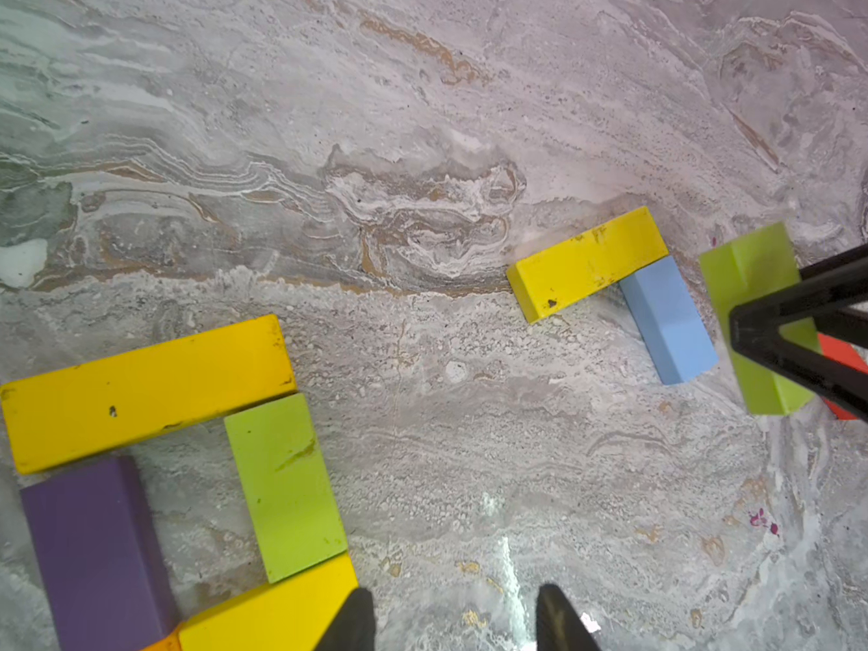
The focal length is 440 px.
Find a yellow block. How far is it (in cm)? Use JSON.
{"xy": [95, 407], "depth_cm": 15.2}
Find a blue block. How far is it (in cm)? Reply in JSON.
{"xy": [653, 288], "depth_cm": 23.2}
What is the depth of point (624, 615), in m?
0.213
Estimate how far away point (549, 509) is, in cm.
21.1
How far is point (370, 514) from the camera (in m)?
0.187
